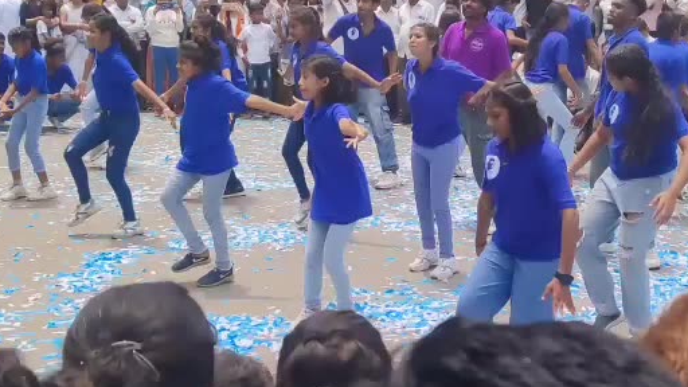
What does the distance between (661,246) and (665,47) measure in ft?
4.70

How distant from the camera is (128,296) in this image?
281 cm

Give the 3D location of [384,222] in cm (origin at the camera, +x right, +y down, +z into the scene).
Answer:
(33, 23, 916)

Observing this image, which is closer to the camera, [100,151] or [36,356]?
[36,356]

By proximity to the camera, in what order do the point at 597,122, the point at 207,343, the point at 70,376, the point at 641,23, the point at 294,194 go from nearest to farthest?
the point at 70,376 → the point at 207,343 → the point at 597,122 → the point at 641,23 → the point at 294,194

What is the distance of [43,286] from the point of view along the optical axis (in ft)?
24.7

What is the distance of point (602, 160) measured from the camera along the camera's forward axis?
7824 mm

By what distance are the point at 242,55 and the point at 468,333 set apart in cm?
1370

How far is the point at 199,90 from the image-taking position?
757cm

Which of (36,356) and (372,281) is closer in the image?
(36,356)

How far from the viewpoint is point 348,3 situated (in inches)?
569

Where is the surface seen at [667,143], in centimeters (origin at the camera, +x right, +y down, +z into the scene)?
(168, -26, 590)

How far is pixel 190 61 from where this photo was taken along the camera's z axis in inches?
298

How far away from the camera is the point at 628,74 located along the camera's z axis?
600cm

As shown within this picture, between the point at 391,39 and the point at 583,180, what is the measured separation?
225cm

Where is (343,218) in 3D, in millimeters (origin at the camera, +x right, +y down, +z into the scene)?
(1, 133, 6319)

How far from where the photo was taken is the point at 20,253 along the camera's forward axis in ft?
27.4

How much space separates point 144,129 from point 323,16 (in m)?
2.94

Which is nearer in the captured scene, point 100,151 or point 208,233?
point 208,233

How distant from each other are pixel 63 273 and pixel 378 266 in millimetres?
2093

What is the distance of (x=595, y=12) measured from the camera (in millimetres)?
13260

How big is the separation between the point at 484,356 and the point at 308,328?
1.86 m

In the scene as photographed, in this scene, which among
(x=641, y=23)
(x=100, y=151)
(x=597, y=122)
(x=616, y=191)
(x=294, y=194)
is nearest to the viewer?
(x=616, y=191)
